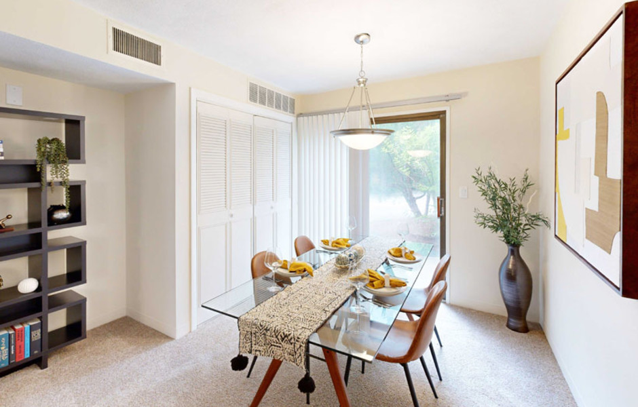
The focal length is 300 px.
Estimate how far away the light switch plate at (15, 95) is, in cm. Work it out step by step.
Edge pixels: (14, 85), (14, 105)
Actual size ≈ 15.6 cm
Size in pixels = 105 - 85 = 20 px
Depth = focal length · actual size / size in pixels = 300 · 15.6 / 20 = 234.0 cm
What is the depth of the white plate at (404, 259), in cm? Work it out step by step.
Edge pixels: (387, 257), (423, 259)
Actual size ≈ 28.6 cm
Size in pixels = √((423 - 387)² + (259 - 257)²) = 36 px
Depth = focal length · actual size / size in pixels = 300 · 28.6 / 36 = 238.3 cm
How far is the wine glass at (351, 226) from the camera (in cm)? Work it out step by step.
Edge pixels: (352, 216), (351, 239)
Actual size ≈ 22.3 cm
Size in pixels = √((352 - 351)² + (239 - 216)²) = 23 px
Depth = focal length · actual size / size in pixels = 300 · 22.3 / 23 = 290.9 cm
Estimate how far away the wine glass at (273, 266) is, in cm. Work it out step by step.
Edge pixels: (272, 249), (273, 292)
Actual size ≈ 28.8 cm
Size in pixels = √((273 - 272)² + (292 - 249)²) = 43 px
Depth = focal length · actual size / size in pixels = 300 · 28.8 / 43 = 200.9 cm
